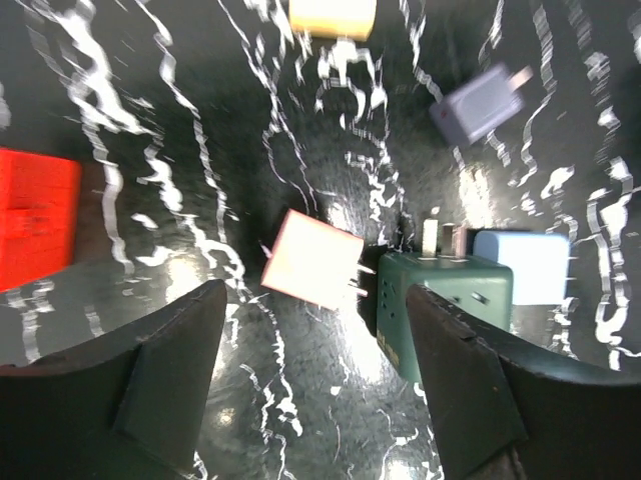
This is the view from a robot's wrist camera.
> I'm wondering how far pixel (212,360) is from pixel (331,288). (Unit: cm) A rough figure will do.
9
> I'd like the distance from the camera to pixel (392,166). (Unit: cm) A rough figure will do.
23
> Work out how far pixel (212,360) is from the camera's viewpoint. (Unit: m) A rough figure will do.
0.13
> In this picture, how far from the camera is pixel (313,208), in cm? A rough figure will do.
22
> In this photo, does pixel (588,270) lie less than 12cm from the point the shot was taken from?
no
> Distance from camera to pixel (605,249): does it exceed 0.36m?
no
